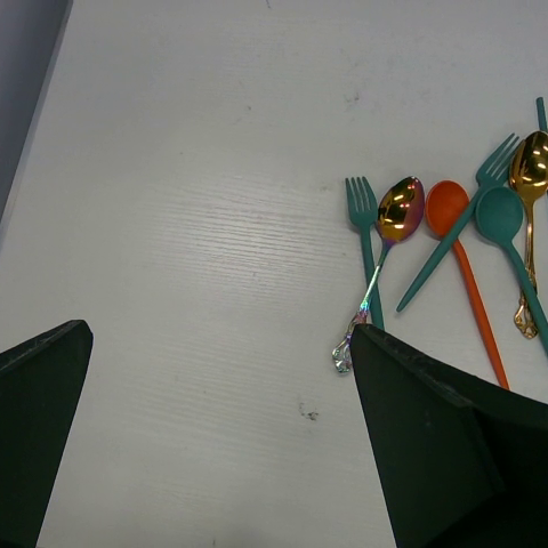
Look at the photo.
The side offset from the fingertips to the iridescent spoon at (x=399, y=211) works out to 13 cm right.
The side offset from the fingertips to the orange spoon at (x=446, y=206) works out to 17 cm right.
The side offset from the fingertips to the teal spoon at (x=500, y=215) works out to 21 cm right.
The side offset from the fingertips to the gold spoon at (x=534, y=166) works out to 24 cm right.
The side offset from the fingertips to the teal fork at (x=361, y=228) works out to 10 cm right.
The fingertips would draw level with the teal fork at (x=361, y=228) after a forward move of 18 cm.
